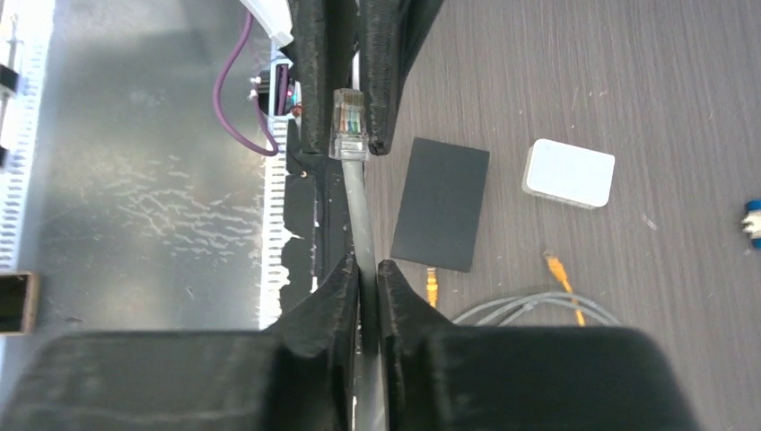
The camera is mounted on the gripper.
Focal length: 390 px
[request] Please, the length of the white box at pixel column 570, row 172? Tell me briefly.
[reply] It's 11 centimeters long.
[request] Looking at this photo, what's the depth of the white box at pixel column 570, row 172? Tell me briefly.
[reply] It's 49 centimeters away.
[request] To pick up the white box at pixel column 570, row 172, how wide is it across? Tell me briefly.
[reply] Probably around 8 centimeters.
